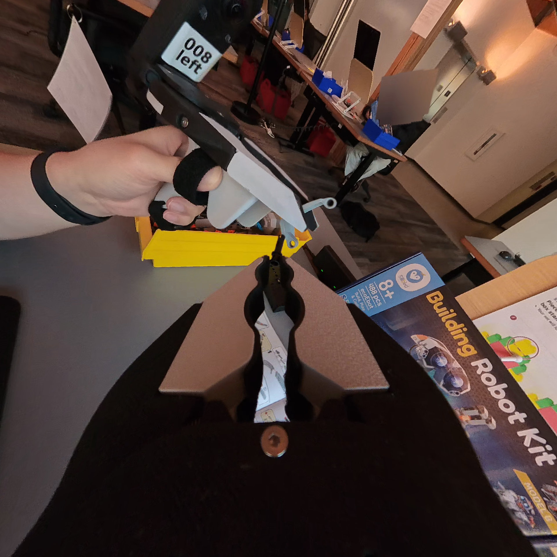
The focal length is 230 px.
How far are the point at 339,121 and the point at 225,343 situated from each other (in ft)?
8.471

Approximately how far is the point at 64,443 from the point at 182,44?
1.202ft

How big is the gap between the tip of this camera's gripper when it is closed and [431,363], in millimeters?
283

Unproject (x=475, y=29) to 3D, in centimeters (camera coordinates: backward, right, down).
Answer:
(-443.4, 374.0, -472.6)

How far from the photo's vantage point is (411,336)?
33.0 centimetres

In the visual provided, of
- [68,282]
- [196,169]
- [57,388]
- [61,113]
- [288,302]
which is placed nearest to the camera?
[288,302]

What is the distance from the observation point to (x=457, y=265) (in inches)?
131.78

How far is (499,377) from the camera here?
269 millimetres

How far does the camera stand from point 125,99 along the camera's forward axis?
1.665m

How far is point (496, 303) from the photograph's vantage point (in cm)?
34.4

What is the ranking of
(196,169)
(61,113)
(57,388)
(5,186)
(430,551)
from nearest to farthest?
(430,551)
(196,169)
(5,186)
(57,388)
(61,113)

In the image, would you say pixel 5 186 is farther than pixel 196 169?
Yes

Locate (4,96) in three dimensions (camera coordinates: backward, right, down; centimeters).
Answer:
(-136.2, -159.6, -105.9)

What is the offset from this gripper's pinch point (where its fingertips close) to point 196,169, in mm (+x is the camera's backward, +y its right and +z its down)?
(-5, -54, -61)

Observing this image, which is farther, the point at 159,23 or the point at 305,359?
the point at 159,23

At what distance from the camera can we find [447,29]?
4.151m

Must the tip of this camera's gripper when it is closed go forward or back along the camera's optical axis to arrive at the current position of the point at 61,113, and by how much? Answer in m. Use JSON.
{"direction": "forward", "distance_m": 1.347}

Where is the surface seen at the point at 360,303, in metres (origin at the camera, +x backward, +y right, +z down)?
(-0.385, 0.135, 0.041)

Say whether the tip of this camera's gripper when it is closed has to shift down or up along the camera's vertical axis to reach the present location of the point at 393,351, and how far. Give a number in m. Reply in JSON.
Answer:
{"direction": "down", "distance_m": 0.036}

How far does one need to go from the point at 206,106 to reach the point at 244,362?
180 mm

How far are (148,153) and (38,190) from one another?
11.0 cm

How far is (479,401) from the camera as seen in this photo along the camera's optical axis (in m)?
0.271

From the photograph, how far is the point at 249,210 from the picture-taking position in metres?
0.210

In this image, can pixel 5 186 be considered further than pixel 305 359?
Yes

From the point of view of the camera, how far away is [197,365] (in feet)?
0.232

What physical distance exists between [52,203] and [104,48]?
5.524ft

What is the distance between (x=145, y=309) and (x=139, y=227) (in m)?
0.127
